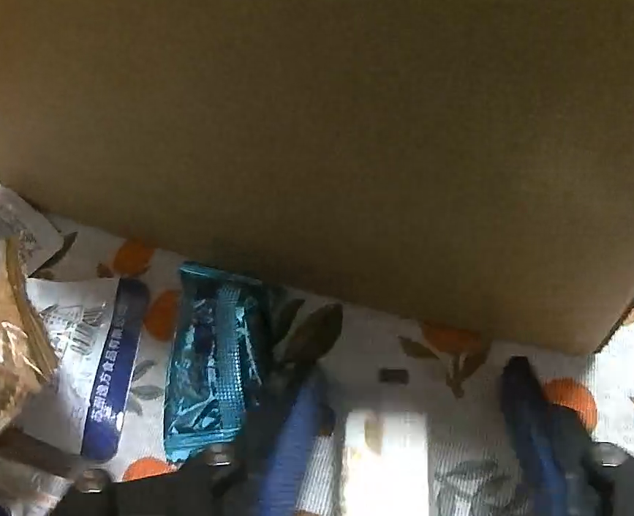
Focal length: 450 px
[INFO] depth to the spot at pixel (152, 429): 13.1 centimetres
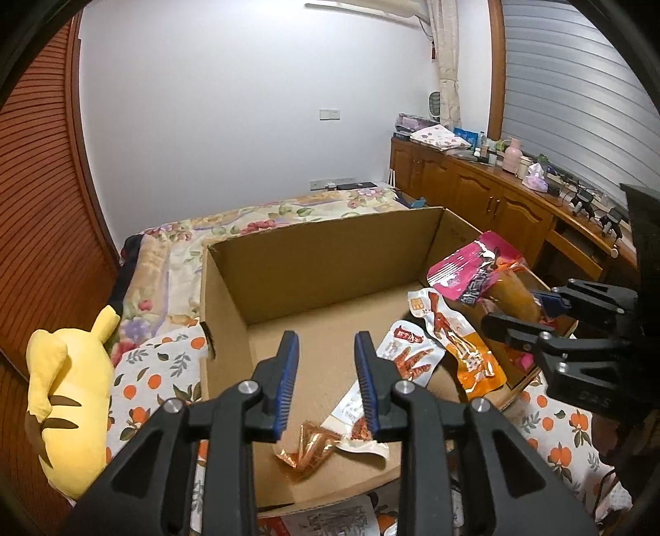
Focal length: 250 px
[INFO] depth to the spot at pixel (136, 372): 24.0 centimetres
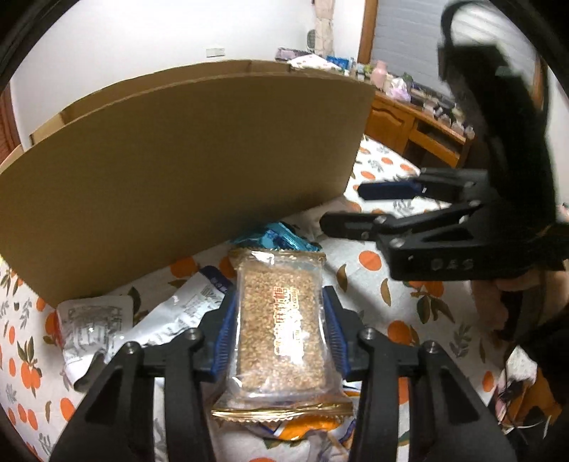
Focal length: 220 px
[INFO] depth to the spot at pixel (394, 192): 16.6 centimetres
